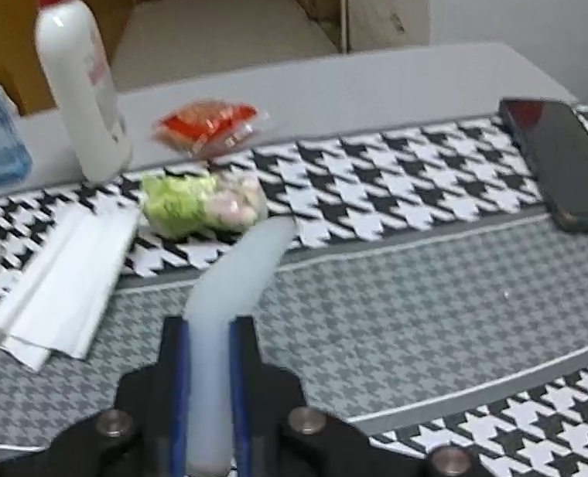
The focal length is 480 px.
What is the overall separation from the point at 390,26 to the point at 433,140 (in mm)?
1358

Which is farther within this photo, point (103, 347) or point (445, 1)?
point (445, 1)

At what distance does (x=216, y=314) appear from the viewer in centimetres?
13.0

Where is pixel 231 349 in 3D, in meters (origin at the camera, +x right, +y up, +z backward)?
(-0.014, -0.026, -0.110)

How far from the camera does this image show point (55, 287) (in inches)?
10.47

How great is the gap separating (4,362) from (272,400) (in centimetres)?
22.6

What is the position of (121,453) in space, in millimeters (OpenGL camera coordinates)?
(-27, -37, -70)

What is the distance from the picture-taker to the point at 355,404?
219mm

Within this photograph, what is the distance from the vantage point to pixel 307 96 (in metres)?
0.435

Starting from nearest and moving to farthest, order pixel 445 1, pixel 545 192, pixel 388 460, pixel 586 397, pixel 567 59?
pixel 388 460 < pixel 586 397 < pixel 545 192 < pixel 445 1 < pixel 567 59

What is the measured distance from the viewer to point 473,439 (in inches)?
7.86

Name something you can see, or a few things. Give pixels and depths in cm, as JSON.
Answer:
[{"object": "white soft strip", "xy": [226, 293], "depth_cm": 13.8}, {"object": "worktop", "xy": [477, 301], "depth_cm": 25.7}]

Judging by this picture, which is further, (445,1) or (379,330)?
(445,1)

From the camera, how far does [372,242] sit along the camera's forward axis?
0.295 meters

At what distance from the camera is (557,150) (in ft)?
1.100

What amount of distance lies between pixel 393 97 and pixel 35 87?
141.2 cm

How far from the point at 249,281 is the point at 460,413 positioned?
0.137 m

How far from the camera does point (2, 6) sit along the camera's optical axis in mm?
1144
